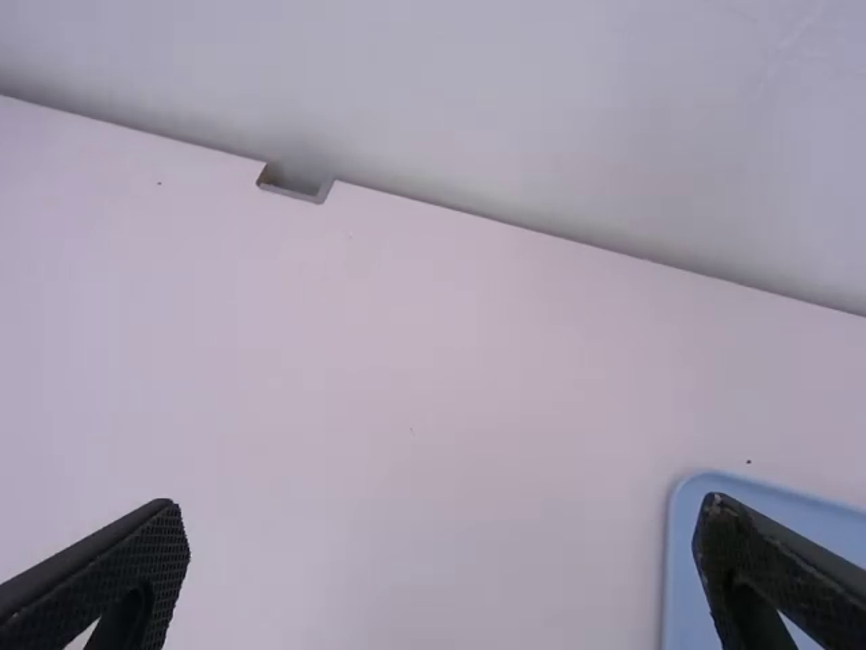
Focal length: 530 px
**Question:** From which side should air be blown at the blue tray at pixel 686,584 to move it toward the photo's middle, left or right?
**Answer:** Right

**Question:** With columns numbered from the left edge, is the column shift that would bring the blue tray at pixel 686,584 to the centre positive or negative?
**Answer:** Negative

